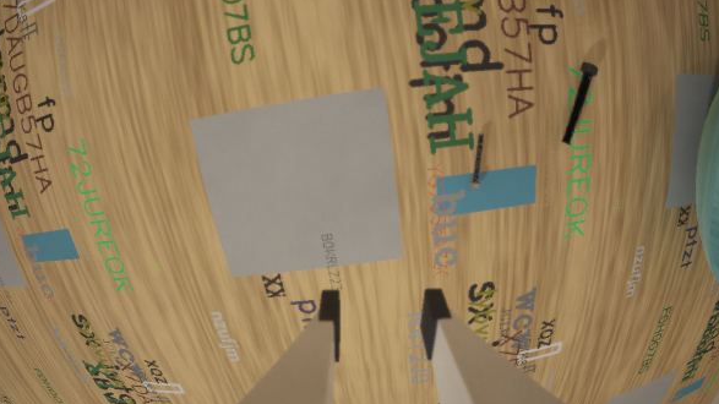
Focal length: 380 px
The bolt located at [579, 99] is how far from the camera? Depth: 16.4 centimetres.
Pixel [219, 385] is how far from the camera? Depth: 23.4 centimetres.
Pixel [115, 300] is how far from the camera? Depth: 20.8 centimetres.
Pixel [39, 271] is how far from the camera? Depth: 20.1 centimetres.
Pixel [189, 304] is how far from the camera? Depth: 20.9 centimetres.
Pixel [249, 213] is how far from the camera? Depth: 18.8 centimetres.
